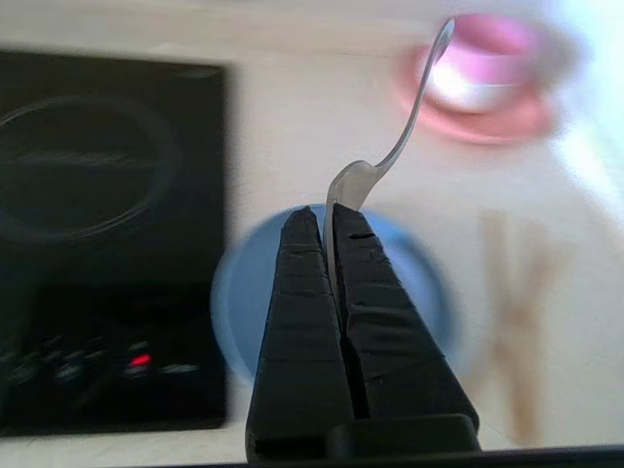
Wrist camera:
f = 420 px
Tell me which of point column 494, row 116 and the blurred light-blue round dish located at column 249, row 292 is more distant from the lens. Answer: point column 494, row 116
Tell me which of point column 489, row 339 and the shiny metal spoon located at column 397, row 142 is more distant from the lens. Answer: the shiny metal spoon located at column 397, row 142
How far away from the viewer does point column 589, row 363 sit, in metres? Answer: roughly 0.353 metres
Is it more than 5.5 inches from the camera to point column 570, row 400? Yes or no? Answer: yes
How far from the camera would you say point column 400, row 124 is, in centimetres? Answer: roughly 50.0 centimetres
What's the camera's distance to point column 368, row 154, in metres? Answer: roughly 0.464 metres
